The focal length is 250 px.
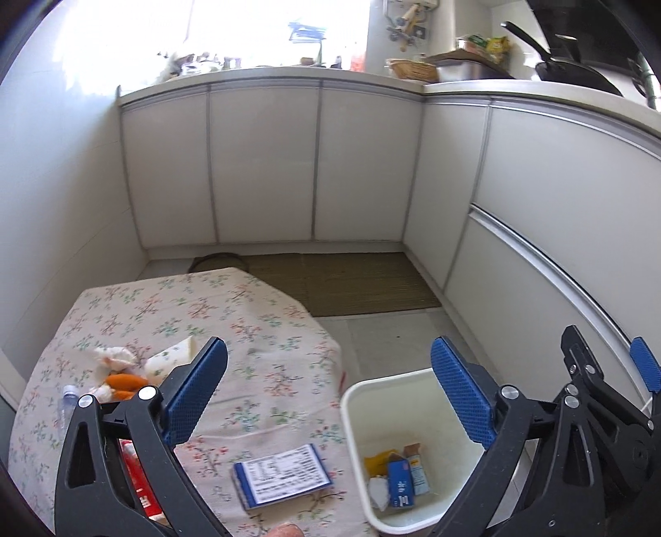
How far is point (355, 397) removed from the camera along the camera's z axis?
315 millimetres

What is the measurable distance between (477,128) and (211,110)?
33.53 inches

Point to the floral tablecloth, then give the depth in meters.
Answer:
[256,331], 0.396 meters

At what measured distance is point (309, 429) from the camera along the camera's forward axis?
264 millimetres

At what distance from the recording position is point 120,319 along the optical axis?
354 millimetres

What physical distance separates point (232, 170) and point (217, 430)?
84.0cm

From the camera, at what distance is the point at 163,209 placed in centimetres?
85.5

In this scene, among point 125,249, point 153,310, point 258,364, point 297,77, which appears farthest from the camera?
point 125,249

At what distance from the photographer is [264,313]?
1.543ft

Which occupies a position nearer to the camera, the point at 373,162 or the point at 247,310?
the point at 247,310

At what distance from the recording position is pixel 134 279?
0.86 m

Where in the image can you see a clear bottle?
[66,401]

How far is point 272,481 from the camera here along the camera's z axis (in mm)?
192

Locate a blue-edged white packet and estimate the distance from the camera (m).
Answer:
(283,475), 0.199 m

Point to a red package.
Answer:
(139, 479)

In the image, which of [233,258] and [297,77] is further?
[233,258]

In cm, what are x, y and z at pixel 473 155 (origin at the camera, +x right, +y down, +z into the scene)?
(40.2, -32.5, 58.4)

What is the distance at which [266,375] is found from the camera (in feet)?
1.07

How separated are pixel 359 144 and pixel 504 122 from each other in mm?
534

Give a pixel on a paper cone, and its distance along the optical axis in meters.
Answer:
(172,357), 0.285 meters

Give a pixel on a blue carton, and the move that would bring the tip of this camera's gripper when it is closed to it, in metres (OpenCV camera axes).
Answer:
[400, 483], offset (0.127, 0.354, 0.200)

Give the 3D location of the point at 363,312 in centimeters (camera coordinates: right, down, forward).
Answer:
(10.9, 13.8, 82.9)

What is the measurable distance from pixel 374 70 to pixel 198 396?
1585 mm
